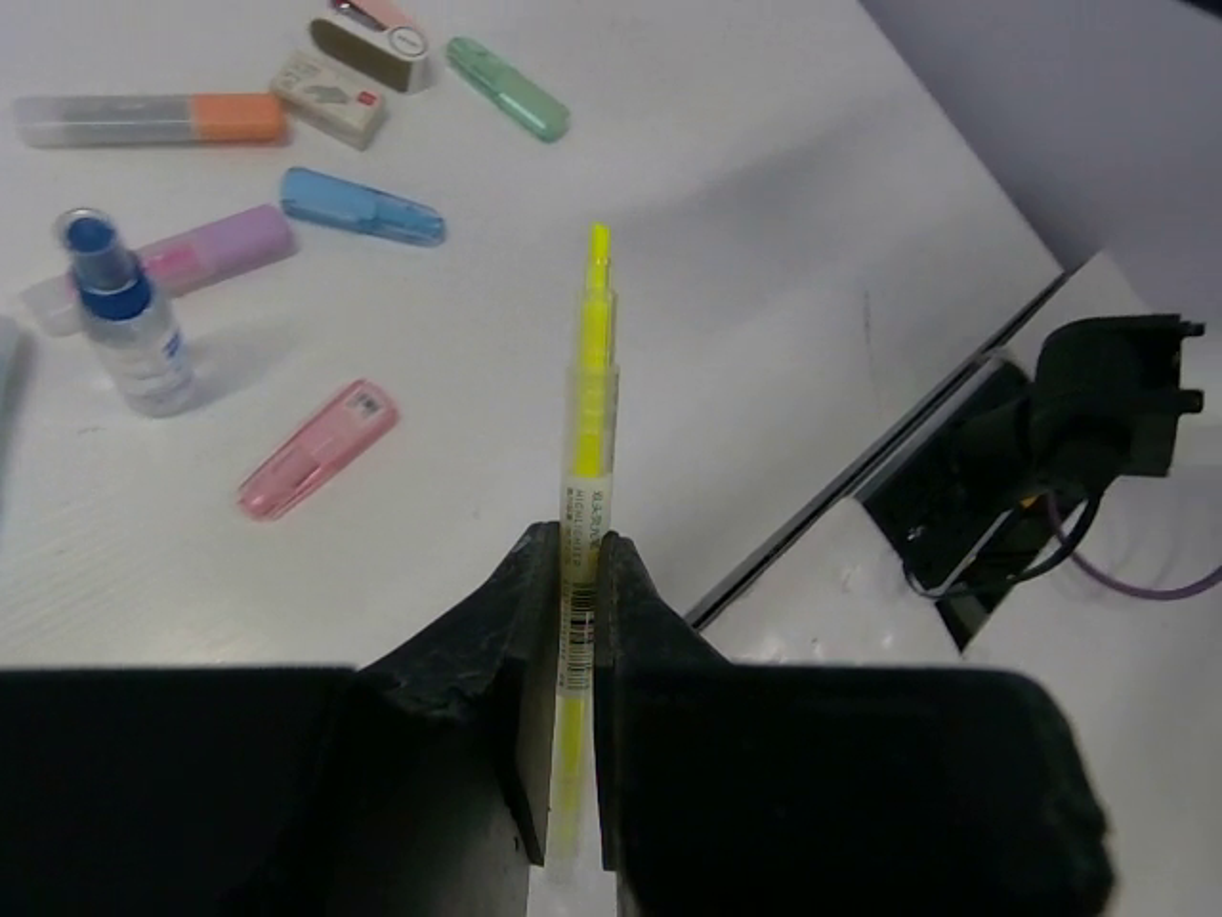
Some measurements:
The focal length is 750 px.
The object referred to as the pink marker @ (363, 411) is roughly 8.6 cm long.
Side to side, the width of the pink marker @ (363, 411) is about 2.7 cm.
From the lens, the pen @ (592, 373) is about 13.8 cm away.
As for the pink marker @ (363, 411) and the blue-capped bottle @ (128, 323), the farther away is the pink marker.
